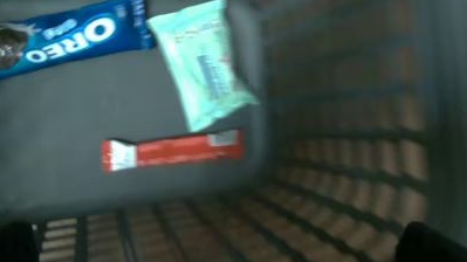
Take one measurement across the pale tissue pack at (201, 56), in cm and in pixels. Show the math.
True size ≈ 12.4 cm
Endpoints: (186, 9), (222, 116)
Size in the image = √((222 − 186)² + (116 − 9)²) = 113 px
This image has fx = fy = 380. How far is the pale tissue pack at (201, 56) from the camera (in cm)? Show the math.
Distance from the camera = focal length × true size ÷ size in the image = 380 × 12.4 ÷ 113 = 41.7 cm
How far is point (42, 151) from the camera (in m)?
0.381
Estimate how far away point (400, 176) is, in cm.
27.3
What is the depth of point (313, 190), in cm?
35.6
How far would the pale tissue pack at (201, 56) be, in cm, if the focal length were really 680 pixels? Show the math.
Distance from the camera = focal length × true size ÷ size in the image = 680 × 12.4 ÷ 113 = 74.6 cm
